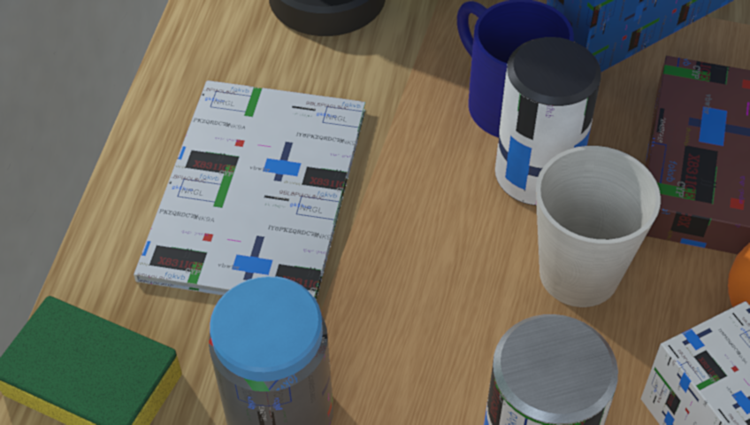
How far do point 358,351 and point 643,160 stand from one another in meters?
0.28

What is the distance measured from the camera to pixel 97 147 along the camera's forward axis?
1365mm

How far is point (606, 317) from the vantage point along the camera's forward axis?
0.84 m

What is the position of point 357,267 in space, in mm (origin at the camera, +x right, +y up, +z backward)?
(-13, -41, -872)

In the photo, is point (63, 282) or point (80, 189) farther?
point (80, 189)

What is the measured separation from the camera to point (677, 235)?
87.6 centimetres

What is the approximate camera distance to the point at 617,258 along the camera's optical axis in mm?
787

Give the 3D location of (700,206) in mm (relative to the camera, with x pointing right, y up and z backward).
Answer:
(237, 4, -858)

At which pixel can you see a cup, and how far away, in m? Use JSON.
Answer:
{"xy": [593, 210], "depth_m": 0.854}

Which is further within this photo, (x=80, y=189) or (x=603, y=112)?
(x=80, y=189)

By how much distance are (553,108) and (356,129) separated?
0.19 m

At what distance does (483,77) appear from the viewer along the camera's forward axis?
0.91m

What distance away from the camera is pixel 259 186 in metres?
0.91

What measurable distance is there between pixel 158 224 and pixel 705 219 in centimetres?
40.4

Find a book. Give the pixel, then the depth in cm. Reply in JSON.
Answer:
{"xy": [253, 190], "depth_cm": 90.5}

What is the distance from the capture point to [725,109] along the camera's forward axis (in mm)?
915

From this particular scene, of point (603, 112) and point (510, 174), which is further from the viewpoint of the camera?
point (603, 112)

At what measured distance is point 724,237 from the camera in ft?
2.83

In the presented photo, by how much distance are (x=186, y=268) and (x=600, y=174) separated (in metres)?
0.31
